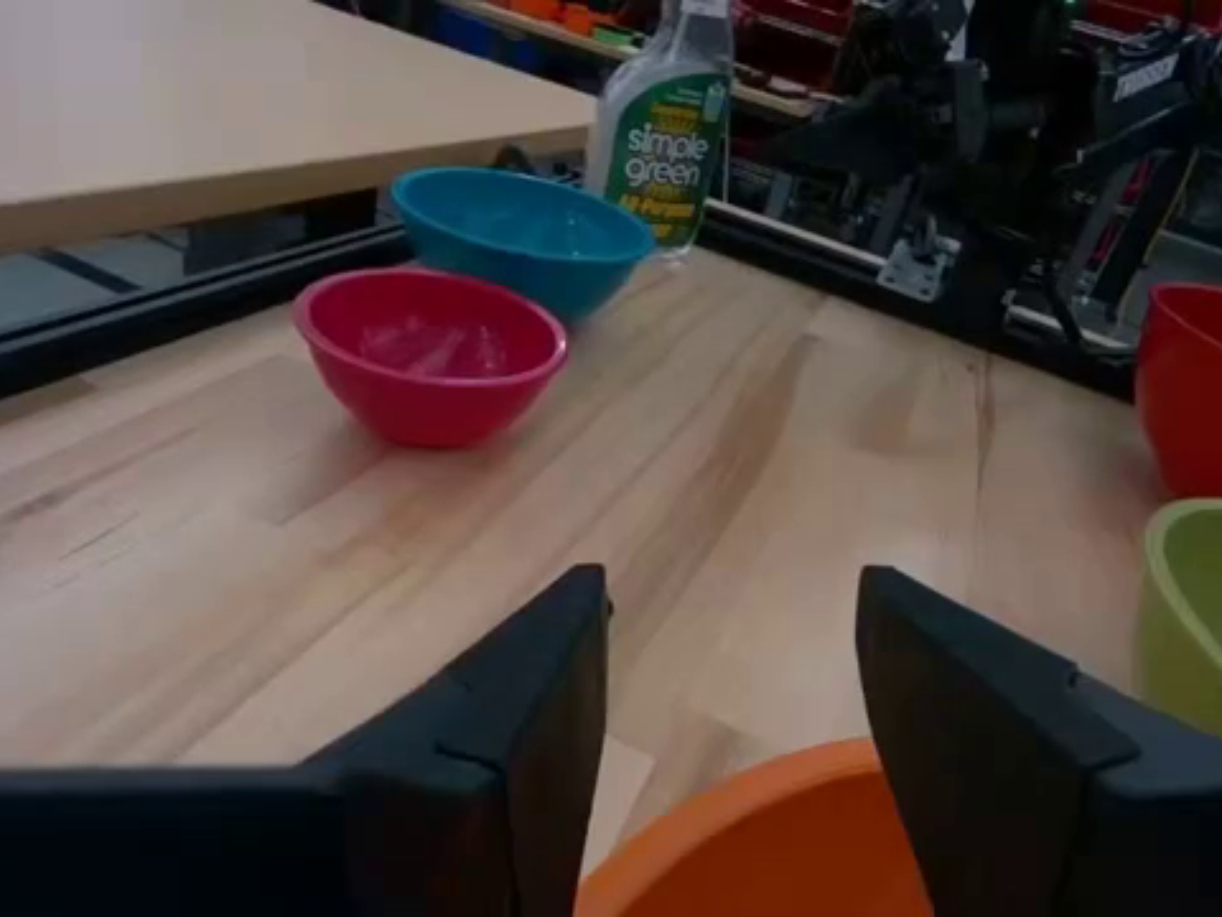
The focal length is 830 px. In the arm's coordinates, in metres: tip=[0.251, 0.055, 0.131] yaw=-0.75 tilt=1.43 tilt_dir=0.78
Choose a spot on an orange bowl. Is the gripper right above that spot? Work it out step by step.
Orange bowl: at (780, 844)
Spot straight below the gripper: (659, 857)
Gap right in the image ≈ 0.025 m
Gap up in the image ≈ 0.013 m
Image right, in the arm's axes = (cos(yaw), sin(yaw)) = (cos(-0.75), sin(-0.75)) = (0.732, -0.682)
Image up, in the arm's axes = (-sin(yaw), cos(yaw)) = (0.682, 0.732)
Move = gap right × image right + gap up × image up = 0.025 × (0.732, -0.682) + 0.013 × (0.682, 0.732) = (0.027, -0.008) m
Target = tip + move = (0.251, 0.055) + (0.027, -0.008) = (0.278, 0.047) m
Length of the move = √(0.027² + (-0.008)²) = 0.028 m
Lined up (within 0.02 m)? 0.028 ≥ 0.02, so no
